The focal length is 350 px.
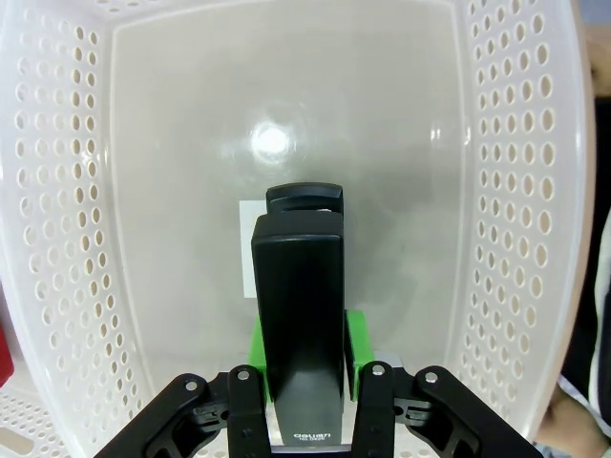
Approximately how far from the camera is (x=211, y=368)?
18.8cm

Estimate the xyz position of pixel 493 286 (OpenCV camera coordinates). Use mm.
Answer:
(83, 23, 137)

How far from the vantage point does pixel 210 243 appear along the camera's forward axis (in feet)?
0.565

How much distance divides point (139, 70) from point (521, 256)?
0.654 ft

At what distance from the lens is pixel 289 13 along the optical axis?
0.473ft

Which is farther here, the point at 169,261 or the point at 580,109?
the point at 169,261

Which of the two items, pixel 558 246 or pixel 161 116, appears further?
pixel 161 116

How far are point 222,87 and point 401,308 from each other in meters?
0.144

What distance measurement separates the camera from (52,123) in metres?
0.121

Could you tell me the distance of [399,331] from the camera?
0.177 metres

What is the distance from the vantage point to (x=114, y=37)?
14.9 cm

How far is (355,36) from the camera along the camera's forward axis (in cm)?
14.6

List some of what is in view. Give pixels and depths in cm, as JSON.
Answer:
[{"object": "basket wall", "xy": [58, 239], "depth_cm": 13.0}, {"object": "stapler", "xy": [295, 325], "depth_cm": 10.3}]

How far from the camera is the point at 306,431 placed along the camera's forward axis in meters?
0.124

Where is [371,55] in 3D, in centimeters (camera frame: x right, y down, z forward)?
(3.1, -8.5, 14.7)

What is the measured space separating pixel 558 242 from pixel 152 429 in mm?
139

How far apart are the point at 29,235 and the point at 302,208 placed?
0.116m

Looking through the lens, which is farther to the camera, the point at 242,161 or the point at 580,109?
the point at 242,161
